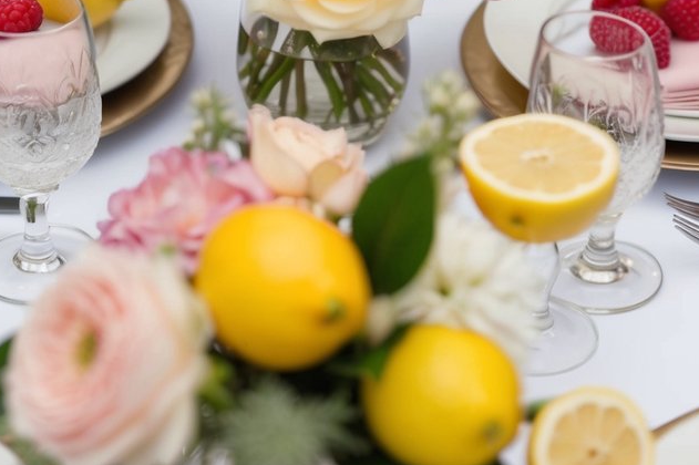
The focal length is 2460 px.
Question: Report the depth value at the lemon slice at pixel (540, 175). Give it in metres.
Answer: The camera is 1.151 metres from the lemon slice at pixel (540, 175).

Question: Compare the depth of the pink carnation at pixel (181, 203) and the crystal wine glass at pixel (31, 130); which is closer to the camera?
Answer: The pink carnation is nearer the lens.

Question: is the point at (283, 188) closer than 0.6 metres to the camera
Answer: no

